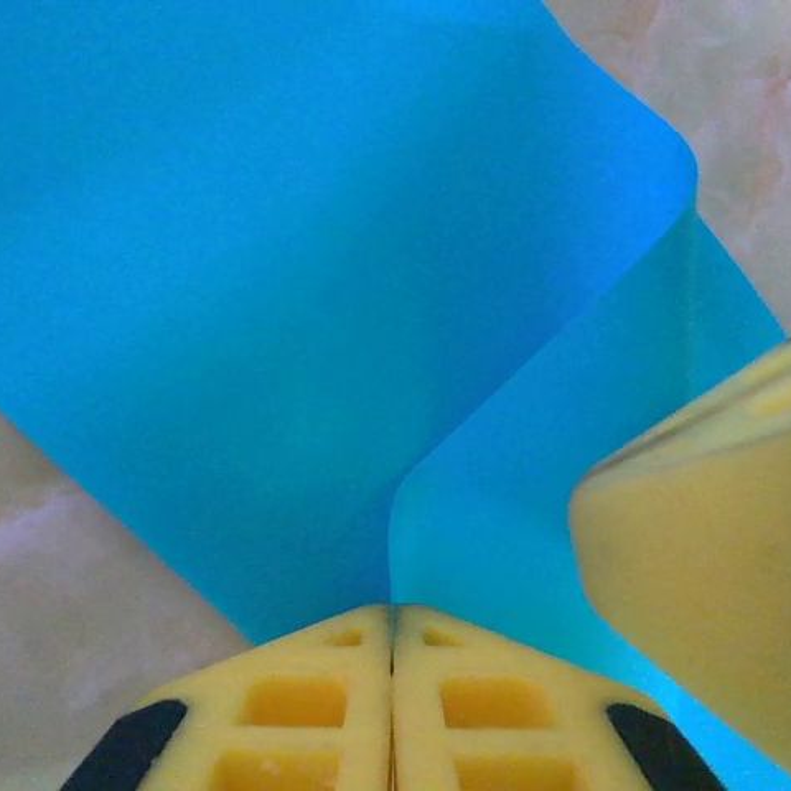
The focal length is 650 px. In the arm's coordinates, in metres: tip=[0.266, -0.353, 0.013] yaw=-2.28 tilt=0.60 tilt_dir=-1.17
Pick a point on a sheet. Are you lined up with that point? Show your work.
Sheet: at (238, 282)
Where the gripper would land if lowered vertically: (393, 597)
Gap right in the picture ~ -0.023 m
Gap up in the picture ~ 0.045 m
Picture right, in the arm's axes = (cos(yaw), sin(yaw)) = (cos(-2.28), sin(-2.28)) = (-0.651, -0.759)
Picture up, in the arm's axes = (-sin(yaw), cos(yaw)) = (0.759, -0.651)
Move = gap right * picture right + gap up * picture up = -0.023 * (-0.651, -0.759) + 0.045 * (0.759, -0.651) = (0.049, -0.012) m
Goal = tip + move = (0.266, -0.353) + (0.049, -0.012) = (0.315, -0.365) m
Length of the move = sqrt(0.049**2 + (-0.012)**2) = 0.050 m
Lined up (within 0.02 m)? 0.050 >= 0.02, so no
